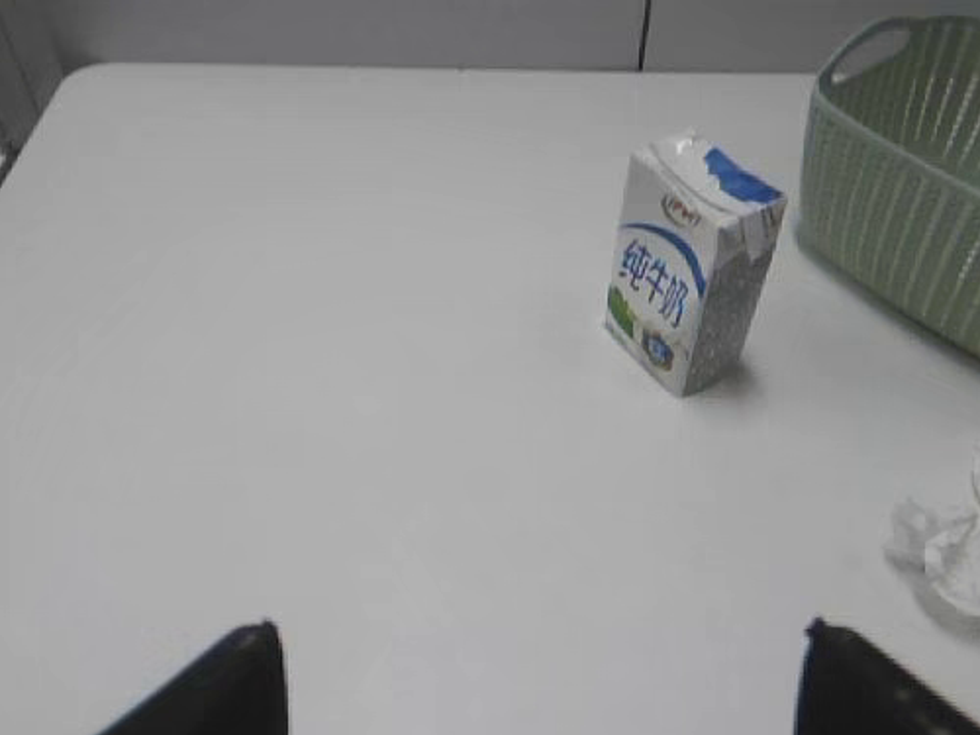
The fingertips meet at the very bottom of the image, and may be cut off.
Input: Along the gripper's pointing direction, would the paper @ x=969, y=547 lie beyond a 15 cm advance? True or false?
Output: True.
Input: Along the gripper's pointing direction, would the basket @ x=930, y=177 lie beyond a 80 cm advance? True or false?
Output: False.
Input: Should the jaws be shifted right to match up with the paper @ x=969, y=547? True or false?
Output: True.
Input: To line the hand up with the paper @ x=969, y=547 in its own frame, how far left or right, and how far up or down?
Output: 18.6 cm to the right, 11.3 cm down.
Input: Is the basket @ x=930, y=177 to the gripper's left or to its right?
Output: Right.
